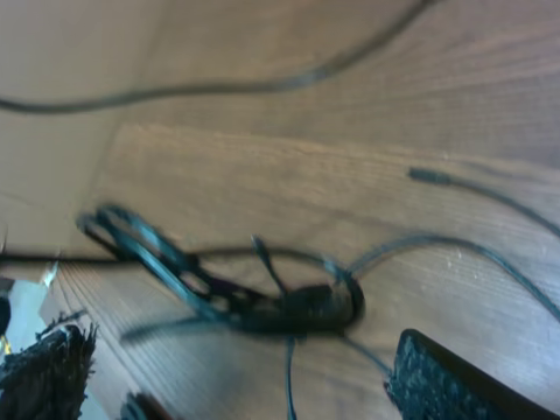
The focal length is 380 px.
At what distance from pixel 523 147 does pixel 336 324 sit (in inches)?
8.28

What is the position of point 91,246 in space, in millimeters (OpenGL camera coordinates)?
(-354, -69, -683)

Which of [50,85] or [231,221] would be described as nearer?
[231,221]

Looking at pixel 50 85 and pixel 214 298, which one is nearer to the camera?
pixel 214 298

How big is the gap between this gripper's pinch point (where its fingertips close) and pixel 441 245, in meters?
0.266

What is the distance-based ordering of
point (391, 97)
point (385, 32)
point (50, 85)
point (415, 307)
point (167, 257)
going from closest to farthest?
point (415, 307), point (391, 97), point (385, 32), point (167, 257), point (50, 85)

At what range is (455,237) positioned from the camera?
1.038 ft

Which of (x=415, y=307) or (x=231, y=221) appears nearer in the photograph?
(x=415, y=307)

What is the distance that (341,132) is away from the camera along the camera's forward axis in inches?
16.49

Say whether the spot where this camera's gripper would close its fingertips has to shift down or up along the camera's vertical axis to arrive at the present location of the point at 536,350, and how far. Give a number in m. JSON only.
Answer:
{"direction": "down", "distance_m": 0.059}

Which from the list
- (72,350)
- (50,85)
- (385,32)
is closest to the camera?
(72,350)

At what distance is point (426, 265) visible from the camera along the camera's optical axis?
0.322 meters

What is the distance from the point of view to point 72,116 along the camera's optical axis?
0.718 m

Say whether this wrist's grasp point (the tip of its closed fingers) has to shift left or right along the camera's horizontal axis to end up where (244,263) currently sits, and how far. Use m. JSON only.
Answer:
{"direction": "left", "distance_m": 0.034}

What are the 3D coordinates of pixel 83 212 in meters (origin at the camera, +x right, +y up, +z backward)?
(-0.407, -0.006, -0.751)

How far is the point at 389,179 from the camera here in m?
0.368

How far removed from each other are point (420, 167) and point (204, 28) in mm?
521

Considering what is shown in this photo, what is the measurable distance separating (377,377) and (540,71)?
0.280 metres

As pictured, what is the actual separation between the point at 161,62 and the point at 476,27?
58.9cm

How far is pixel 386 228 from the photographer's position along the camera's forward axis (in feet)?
1.160

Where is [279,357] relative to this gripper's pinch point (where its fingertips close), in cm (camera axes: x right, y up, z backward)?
(0.7, -11.1, -28.0)

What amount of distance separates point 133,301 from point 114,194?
241 millimetres

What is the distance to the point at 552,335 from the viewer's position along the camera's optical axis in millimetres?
262

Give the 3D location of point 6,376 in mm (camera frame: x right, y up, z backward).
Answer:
(-47, -29, -61)

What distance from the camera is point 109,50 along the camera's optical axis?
74.3 cm

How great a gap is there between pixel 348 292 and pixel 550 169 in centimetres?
18.2

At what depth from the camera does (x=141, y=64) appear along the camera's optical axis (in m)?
0.800
